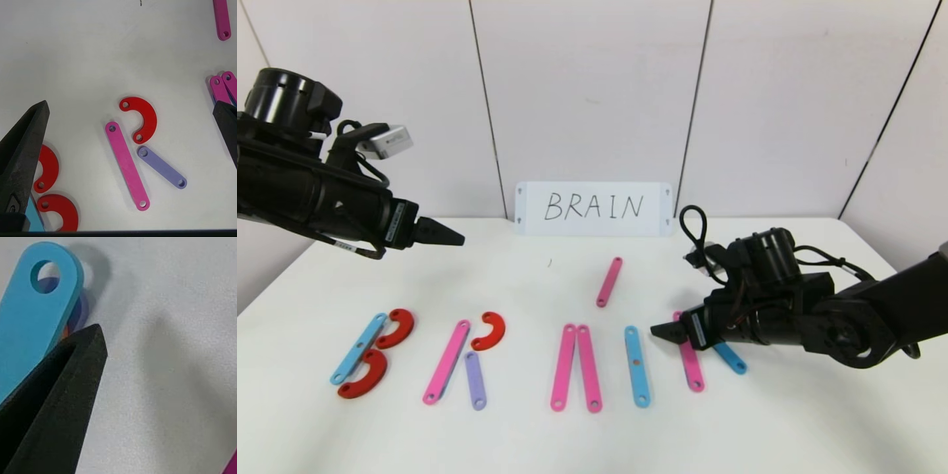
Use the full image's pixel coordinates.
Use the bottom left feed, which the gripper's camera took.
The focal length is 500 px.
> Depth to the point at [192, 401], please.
about 5.7 in
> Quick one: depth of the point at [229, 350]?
about 5.5 in
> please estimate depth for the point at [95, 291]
about 6.3 in
